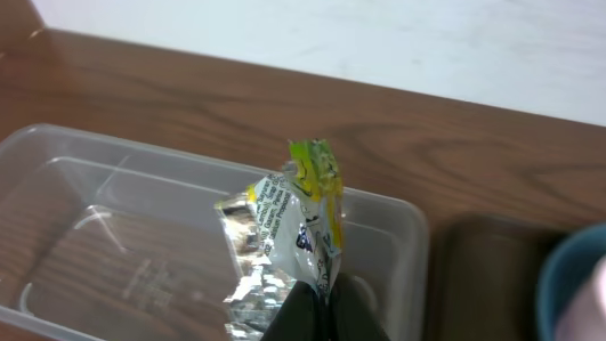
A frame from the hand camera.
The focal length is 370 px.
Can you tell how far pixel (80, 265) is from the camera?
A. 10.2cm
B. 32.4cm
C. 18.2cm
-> B
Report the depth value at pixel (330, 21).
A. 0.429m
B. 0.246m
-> A
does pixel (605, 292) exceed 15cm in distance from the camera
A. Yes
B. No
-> A
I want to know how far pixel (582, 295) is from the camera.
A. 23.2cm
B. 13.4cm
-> A
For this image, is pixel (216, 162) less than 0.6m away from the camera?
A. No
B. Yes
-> B
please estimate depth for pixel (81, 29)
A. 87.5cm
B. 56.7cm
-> B
